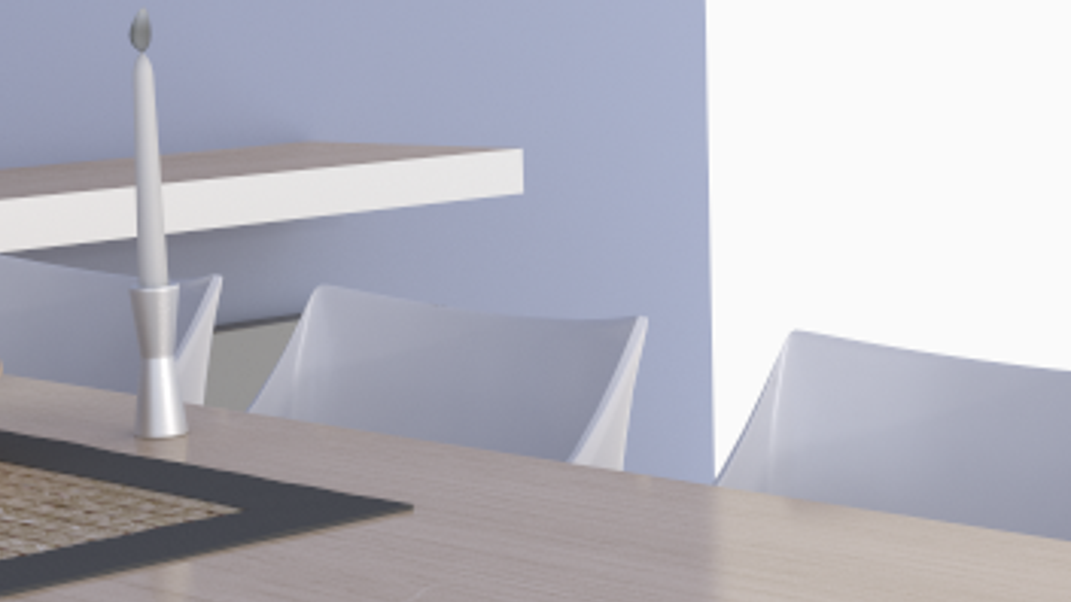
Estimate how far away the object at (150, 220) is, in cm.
219.2
